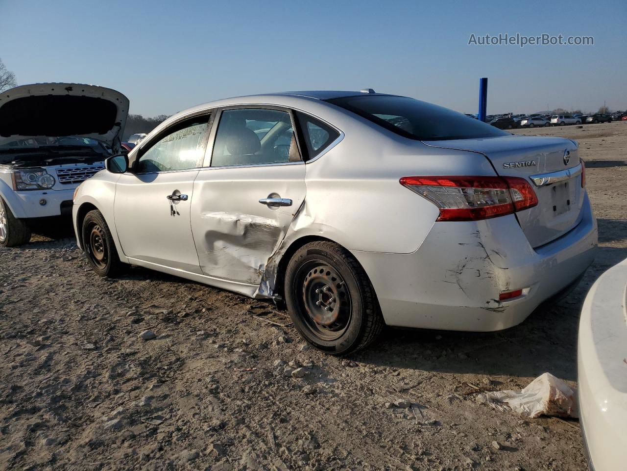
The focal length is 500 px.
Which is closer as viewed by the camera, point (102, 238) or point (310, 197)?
point (310, 197)

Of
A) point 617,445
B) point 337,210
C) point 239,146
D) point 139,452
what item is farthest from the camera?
point 239,146

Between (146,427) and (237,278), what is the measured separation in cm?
132

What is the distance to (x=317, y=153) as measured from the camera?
3.08m

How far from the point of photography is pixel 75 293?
4.62 m

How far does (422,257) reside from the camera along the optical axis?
255 cm

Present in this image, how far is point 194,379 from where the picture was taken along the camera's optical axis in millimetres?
2910

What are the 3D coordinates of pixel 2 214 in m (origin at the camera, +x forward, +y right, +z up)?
(6.74, -4.17, 0.29)

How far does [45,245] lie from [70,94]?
209cm

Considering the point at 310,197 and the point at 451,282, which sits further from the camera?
the point at 310,197

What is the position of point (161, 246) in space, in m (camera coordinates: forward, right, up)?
(4.14, -1.25, -0.09)

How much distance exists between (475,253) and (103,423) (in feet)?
6.58

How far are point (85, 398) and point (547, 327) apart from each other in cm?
290

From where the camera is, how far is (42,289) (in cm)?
480

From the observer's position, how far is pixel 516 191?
8.21 ft

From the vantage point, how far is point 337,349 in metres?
3.03

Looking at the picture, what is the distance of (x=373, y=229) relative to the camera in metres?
2.68

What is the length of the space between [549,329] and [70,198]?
5.85 m

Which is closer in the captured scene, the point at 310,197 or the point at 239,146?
the point at 310,197

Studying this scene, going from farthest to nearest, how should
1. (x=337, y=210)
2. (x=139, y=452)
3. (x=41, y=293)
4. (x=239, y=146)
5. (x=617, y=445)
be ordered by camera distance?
(x=41, y=293), (x=239, y=146), (x=337, y=210), (x=139, y=452), (x=617, y=445)

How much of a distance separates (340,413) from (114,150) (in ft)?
22.8

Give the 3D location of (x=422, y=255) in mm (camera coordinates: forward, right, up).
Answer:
(2547, 550, -103)

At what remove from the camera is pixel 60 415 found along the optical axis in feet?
8.46
